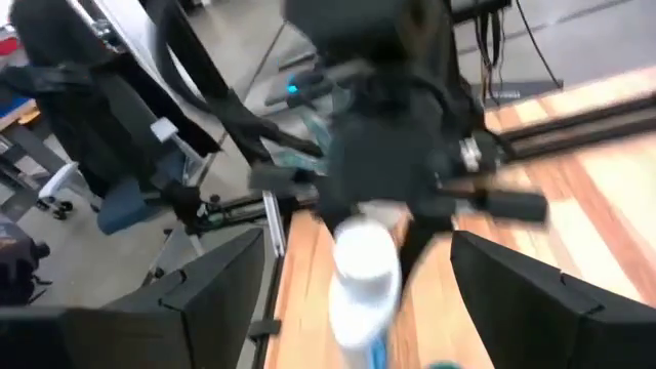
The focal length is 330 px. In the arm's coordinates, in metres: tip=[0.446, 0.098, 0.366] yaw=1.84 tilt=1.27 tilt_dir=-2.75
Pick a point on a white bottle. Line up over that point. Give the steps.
White bottle: pixel (365, 277)
Where the gripper would land: below the picture
Offset right in the picture ≈ -0.010 m
Offset up in the picture ≈ 0.016 m
Picture right, in the arm's axes = (cos(yaw), sin(yaw)) = (cos(1.84), sin(1.84)) = (-0.266, 0.964)
Picture up, in the arm's axes = (-sin(yaw), cos(yaw)) = (-0.964, -0.266)
Move = offset right · picture right + offset up · picture up = -0.010 · (-0.266, 0.964) + 0.016 · (-0.964, -0.266) = (-0.013, -0.014) m
Goal = tip + move = (0.446, 0.098) + (-0.013, -0.014) = (0.433, 0.084) m
Distance to move = √((-0.013)² + (-0.014)²) = 0.019 m
Already lined up (within 0.02 m)? 0.019 < 0.02, so yes
